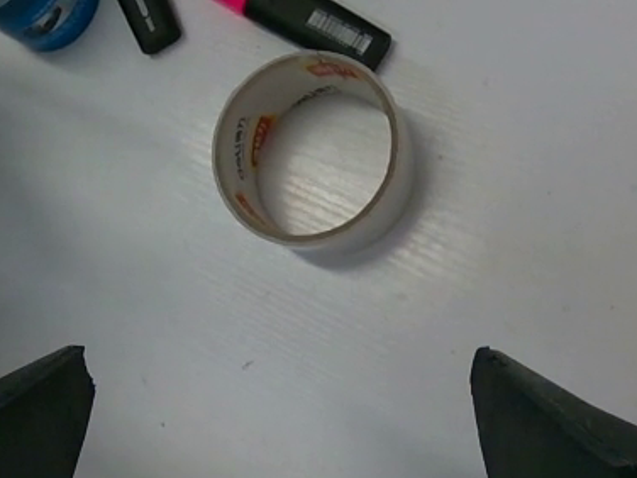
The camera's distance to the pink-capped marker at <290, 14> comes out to 327 mm.
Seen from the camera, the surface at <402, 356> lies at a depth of 306 mm.
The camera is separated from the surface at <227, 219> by 339 mm.
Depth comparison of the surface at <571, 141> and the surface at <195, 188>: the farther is the surface at <195, 188>.
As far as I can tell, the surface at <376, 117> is 324 mm from the camera.
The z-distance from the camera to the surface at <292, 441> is 315 mm.
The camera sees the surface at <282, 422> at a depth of 318 mm.
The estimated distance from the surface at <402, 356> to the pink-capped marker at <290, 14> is 172 mm.
